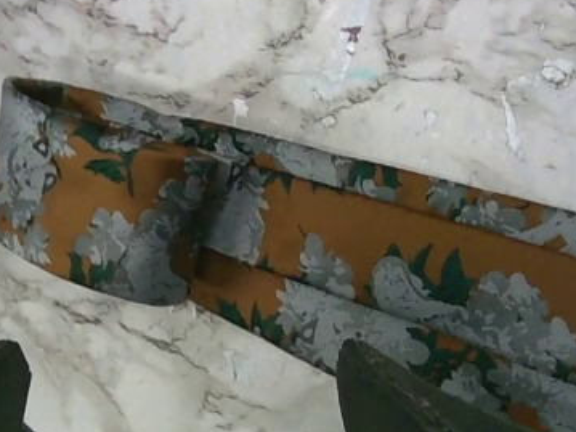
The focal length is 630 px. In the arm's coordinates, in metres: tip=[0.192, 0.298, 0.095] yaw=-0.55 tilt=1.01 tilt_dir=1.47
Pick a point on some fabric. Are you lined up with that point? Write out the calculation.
Fabric: pixel (562, 320)
Where the gripper would land, going straight down: (315, 331)
Gap right in the picture ≈ 0.074 m
Gap up in the picture ≈ 0.006 m
Picture right, in the arm's axes = (cos(yaw), sin(yaw)) = (cos(-0.55), sin(-0.55)) = (0.853, -0.523)
Picture up, in the arm's axes = (-sin(yaw), cos(yaw)) = (0.523, 0.853)
Move = gap right × picture right + gap up × picture up = 0.074 × (0.853, -0.523) + 0.006 × (0.523, 0.853) = (0.066, -0.034) m
Target = tip + move = (0.192, 0.298) + (0.066, -0.034) = (0.258, 0.264) m
Length of the move = √(0.066² + (-0.034)²) = 0.074 m
Lined up (within 0.02 m)? 0.074 ≥ 0.02, so no
